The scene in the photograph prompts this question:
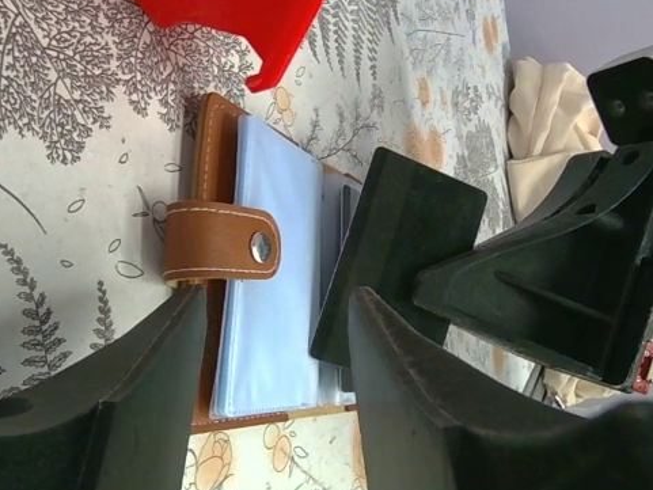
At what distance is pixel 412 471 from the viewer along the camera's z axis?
0.251 ft

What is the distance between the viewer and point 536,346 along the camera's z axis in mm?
235

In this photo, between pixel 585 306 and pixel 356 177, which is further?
pixel 356 177

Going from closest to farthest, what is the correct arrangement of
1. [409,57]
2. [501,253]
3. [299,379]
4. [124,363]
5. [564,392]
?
[124,363] < [299,379] < [501,253] < [409,57] < [564,392]

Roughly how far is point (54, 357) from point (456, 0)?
1.477ft

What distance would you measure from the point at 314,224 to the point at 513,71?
50.2cm

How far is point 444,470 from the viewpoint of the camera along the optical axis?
6.2 cm

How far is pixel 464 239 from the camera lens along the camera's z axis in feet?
0.80

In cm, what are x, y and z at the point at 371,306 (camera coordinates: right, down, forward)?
(0.9, 1.3, 12.5)

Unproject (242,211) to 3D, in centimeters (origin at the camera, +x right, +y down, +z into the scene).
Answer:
(-2.5, -1.0, 16.8)

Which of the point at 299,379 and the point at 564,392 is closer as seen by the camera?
the point at 299,379

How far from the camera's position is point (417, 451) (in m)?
0.07

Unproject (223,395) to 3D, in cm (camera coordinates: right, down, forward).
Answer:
(-3.0, 4.4, 16.9)

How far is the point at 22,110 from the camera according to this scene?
0.425 feet

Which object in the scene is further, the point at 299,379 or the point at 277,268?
the point at 299,379

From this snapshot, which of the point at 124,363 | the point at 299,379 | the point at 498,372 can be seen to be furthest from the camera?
the point at 498,372

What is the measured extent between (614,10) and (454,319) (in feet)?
1.99

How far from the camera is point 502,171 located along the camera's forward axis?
58.1 centimetres

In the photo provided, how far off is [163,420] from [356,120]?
8.71 inches

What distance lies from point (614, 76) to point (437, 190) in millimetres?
117

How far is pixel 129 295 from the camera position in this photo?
0.15 metres

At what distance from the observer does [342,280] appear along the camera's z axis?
22.4 cm

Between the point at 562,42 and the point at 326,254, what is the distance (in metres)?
0.61
